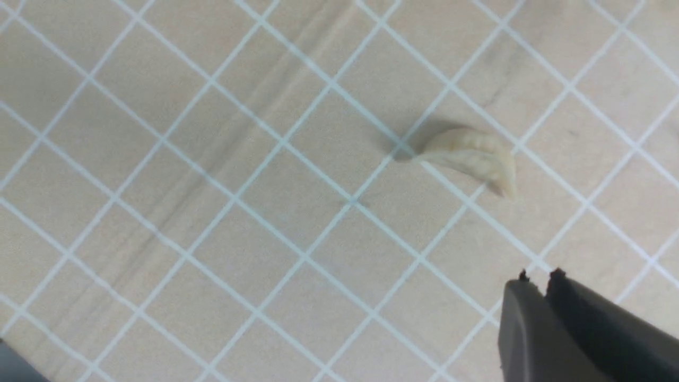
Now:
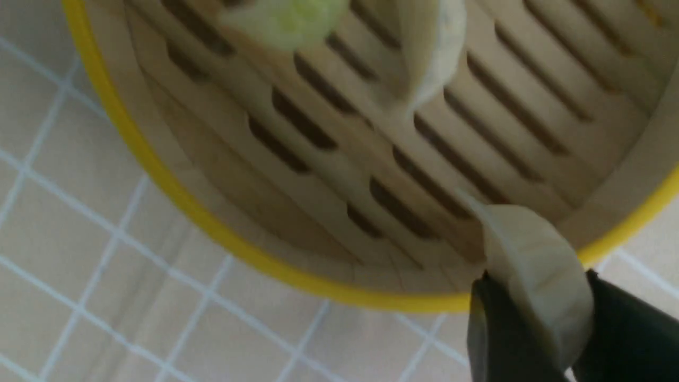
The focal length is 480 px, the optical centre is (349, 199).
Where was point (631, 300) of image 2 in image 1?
on the gripper
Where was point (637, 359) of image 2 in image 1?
on the gripper
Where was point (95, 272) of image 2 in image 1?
out of view
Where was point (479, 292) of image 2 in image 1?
on the gripper
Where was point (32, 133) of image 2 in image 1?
out of view
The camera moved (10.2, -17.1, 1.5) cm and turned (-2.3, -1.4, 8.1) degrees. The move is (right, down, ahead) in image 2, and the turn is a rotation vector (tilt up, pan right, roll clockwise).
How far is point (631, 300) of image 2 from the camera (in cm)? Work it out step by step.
Match in image 1: it moves with the camera, so can't triangulate
Depth by eye ≈ 9.4 cm
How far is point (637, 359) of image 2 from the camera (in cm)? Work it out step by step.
Match in image 1: it moves with the camera, so can't triangulate
Depth by eye ≈ 8.1 cm
